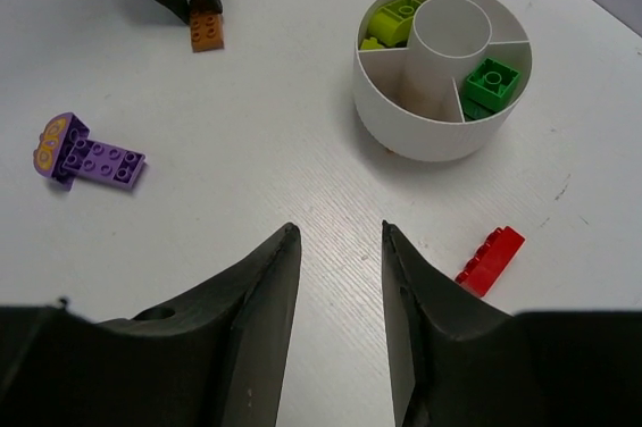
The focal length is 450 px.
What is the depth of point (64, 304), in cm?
35.9
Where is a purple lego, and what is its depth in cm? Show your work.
Position in the image: (100, 161)
Edges: (98, 181), (108, 146)
Size in pixels = sqrt((108 - 98)^2 + (181 - 146)^2) = 36 px
Real size ≈ 3.3 cm
Distance from the camera = focal length * real size / size in pixels = 450 * 3.3 / 36 = 41.2 cm
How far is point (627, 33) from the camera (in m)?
0.508
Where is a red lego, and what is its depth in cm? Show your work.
Position in the image: (481, 271)
Edges: (477, 250), (503, 269)
Size in pixels = sqrt((503 - 477)^2 + (269 - 250)^2) = 32 px
Real size ≈ 2.6 cm
Distance from the camera = focal length * real size / size in pixels = 450 * 2.6 / 32 = 36.6 cm
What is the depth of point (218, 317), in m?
0.072
